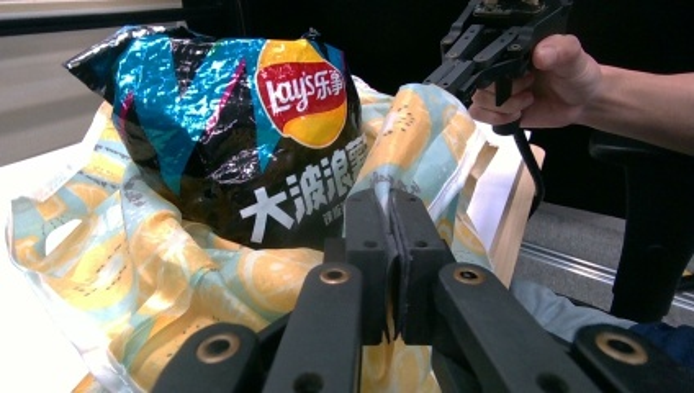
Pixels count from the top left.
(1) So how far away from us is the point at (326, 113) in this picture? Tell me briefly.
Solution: The point at (326, 113) is at a depth of 6.6 inches.
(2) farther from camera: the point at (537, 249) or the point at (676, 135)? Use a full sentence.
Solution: Seen from the camera, of the point at (537, 249) and the point at (676, 135) the further one is the point at (537, 249).
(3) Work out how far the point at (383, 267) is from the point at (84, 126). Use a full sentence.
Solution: distance from the point at (383, 267) to the point at (84, 126) is roughly 68.2 inches
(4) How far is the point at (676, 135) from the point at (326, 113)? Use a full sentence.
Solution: The estimated distance from the point at (326, 113) to the point at (676, 135) is 13.6 inches.
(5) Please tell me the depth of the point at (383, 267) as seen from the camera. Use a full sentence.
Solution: From where the picture was taken, the point at (383, 267) is about 3.1 inches away.
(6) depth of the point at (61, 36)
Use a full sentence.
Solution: The point at (61, 36) has a depth from the camera of 49.6 inches.
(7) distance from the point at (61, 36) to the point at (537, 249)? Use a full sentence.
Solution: The estimated distance from the point at (537, 249) to the point at (61, 36) is 75.5 inches.
